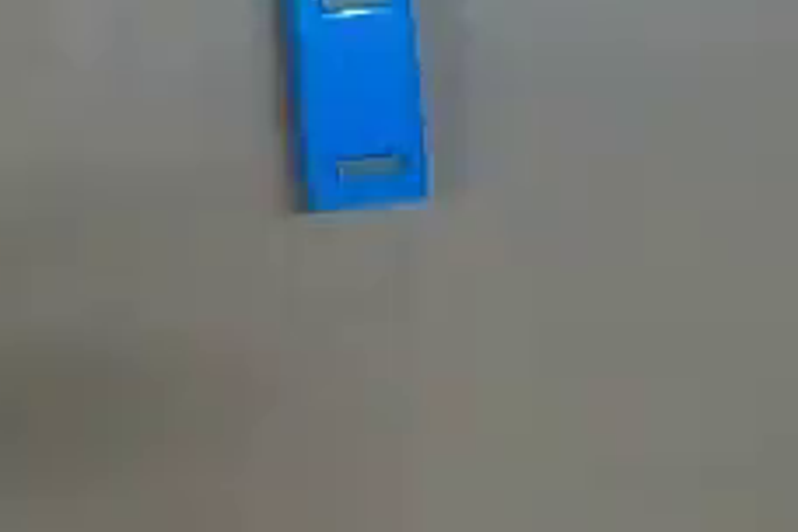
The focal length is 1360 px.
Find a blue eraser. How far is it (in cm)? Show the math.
Pixel: (348, 8)
Endpoints: (292, 86), (418, 76)
Span in pixels = sqrt((418 - 292)^2 + (86 - 76)^2) = 126 px
Actual span ≈ 5.4 cm
Distance from the camera = focal length * actual span / span in pixels = 1360 * 5.4 / 126 = 58.3 cm
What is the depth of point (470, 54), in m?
0.610
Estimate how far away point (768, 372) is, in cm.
61.9
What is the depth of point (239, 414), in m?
0.623
